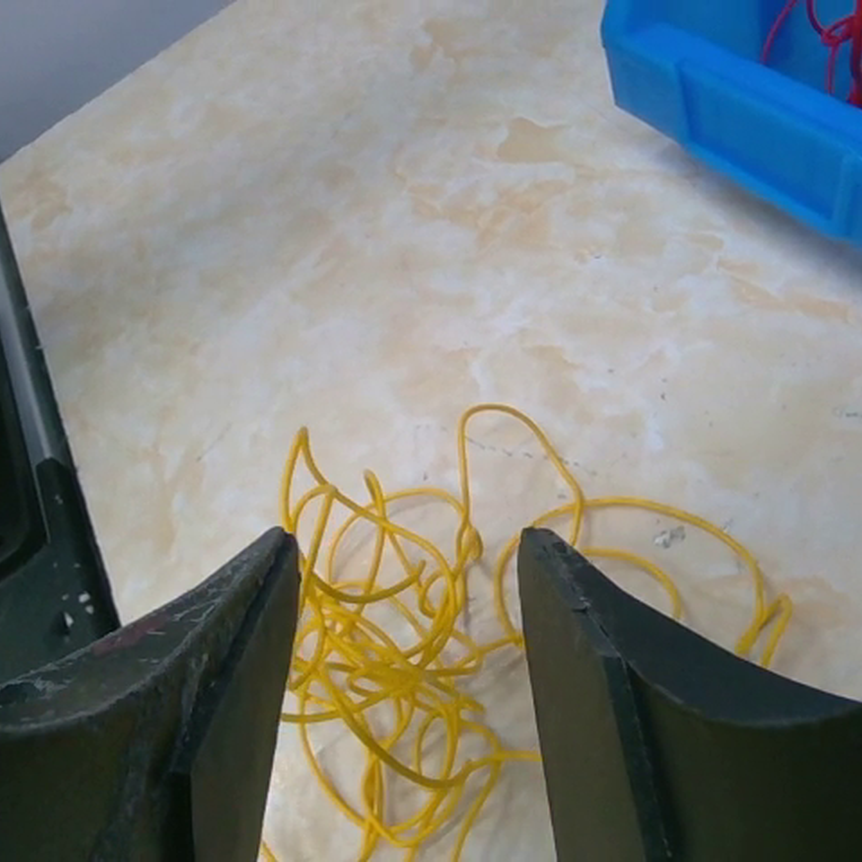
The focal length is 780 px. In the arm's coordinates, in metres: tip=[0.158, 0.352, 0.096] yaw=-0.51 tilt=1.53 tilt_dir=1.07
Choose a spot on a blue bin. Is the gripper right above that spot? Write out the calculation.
Blue bin: pixel (848, 166)
Going straight down, the gripper lands at: (521, 691)
Gap right in the image ≈ 0.113 m
Gap up in the image ≈ 0.108 m
Image right, in the arm's axes = (cos(yaw), sin(yaw)) = (cos(-0.51), sin(-0.51)) = (0.873, -0.488)
Image up, in the arm's axes = (-sin(yaw), cos(yaw)) = (0.488, 0.873)
Move = gap right × image right + gap up × image up = 0.113 × (0.873, -0.488) + 0.108 × (0.488, 0.873) = (0.151, 0.039) m
New position = tip + move = (0.158, 0.352) + (0.151, 0.039) = (0.309, 0.391) m
Length of the move = √(0.151² + 0.039²) = 0.156 m
Lined up (within 0.02 m)? 0.156 ≥ 0.02, so no
